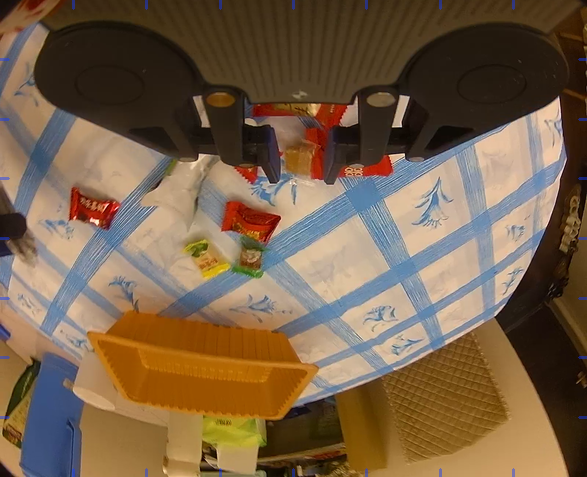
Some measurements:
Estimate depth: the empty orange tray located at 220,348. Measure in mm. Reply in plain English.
Somewhere near 282 millimeters.
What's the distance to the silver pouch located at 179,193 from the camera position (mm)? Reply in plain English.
About 199 millimeters from the camera.
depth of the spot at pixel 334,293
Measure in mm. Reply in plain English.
The depth is 312 millimeters.
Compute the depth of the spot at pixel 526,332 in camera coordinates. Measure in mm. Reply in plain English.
Estimated at 2005 millimeters.
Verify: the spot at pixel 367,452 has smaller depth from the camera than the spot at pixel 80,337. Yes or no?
no
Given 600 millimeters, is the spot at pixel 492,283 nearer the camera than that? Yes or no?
yes
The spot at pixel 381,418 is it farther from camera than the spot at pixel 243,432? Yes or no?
yes
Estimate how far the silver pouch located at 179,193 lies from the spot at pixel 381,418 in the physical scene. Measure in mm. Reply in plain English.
Estimated: 1299 millimeters.
